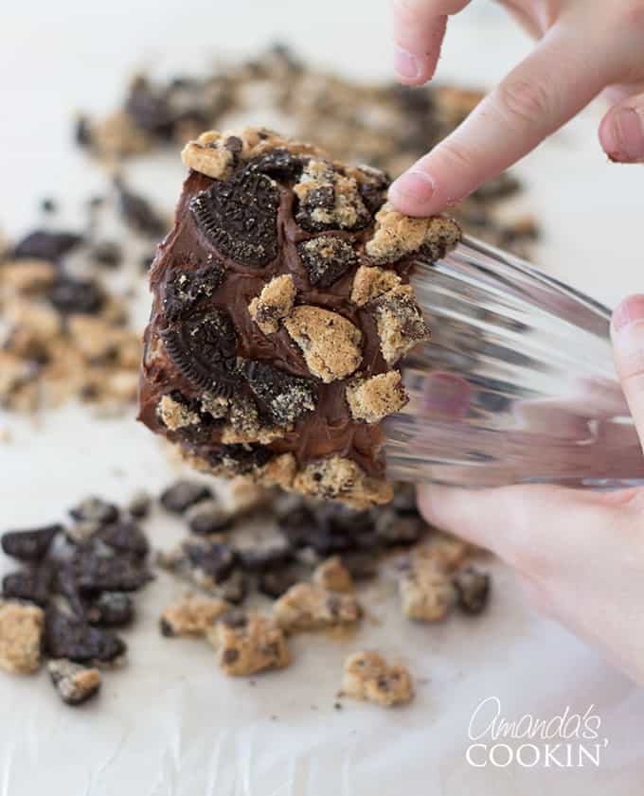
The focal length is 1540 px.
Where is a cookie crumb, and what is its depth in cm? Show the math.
Pixel: (410, 236)
Edge pixels: (367, 241), (460, 234)
Apparent size = √((460 - 367)² + (241 - 234)²) = 93 px
True size ≈ 2.4 cm
Distance from the camera = focal length · true size / apparent size = 1540 · 2.4 / 93 = 39.7 cm
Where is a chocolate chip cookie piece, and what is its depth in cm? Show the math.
Pixel: (248, 644)
Edge pixels: (206, 634), (290, 654)
Apparent size = √((290 - 206)² + (654 - 634)²) = 86 px
True size ≈ 2.5 cm
Distance from the camera = focal length · true size / apparent size = 1540 · 2.5 / 86 = 44.8 cm
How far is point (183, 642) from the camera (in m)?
0.456
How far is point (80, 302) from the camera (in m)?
0.554
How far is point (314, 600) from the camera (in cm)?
46.0
